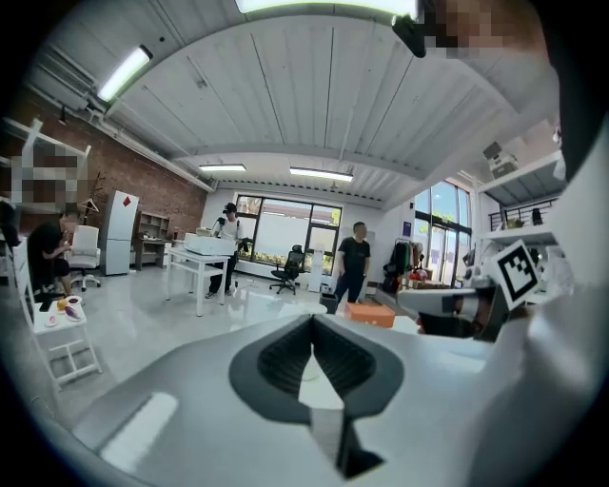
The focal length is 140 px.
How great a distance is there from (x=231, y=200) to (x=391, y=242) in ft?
17.181

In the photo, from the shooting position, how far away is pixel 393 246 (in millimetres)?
3965

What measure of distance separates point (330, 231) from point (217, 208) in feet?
12.551

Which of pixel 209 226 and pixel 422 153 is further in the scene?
pixel 209 226

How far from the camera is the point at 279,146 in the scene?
2.258 m

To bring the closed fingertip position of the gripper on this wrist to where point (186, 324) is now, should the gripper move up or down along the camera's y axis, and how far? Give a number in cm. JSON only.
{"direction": "down", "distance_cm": 90.7}

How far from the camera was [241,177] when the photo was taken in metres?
3.832

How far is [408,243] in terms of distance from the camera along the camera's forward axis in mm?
3666

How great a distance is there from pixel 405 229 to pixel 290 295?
3.905 m

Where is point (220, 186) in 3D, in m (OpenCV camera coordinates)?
(-2.982, -1.922, 4.237)

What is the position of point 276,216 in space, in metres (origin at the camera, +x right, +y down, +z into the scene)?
(-1.008, -0.858, 4.424)

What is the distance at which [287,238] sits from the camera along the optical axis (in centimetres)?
436.5

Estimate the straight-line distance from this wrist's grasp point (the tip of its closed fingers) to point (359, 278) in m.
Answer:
2.110

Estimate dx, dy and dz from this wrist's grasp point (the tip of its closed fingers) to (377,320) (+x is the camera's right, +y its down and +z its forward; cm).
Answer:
(33.7, 33.1, 52.0)

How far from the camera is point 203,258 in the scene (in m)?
1.580

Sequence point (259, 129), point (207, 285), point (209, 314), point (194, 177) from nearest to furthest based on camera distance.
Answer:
point (209, 314), point (259, 129), point (207, 285), point (194, 177)

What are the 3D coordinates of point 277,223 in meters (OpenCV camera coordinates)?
(-0.970, -0.642, 4.410)

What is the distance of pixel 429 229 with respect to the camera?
4098 mm

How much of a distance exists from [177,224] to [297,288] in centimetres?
393.4

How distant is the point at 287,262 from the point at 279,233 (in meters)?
1.220

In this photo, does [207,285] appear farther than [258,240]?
No

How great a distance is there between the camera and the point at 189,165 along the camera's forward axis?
302.1 centimetres

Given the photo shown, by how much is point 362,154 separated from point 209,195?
4.868 m

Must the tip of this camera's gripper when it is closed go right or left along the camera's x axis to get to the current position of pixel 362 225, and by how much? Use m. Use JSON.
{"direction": "right", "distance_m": 0.775}

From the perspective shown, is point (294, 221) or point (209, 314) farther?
point (294, 221)

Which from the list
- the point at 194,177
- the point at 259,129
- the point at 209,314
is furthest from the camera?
the point at 194,177

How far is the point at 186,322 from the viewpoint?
4.206 ft
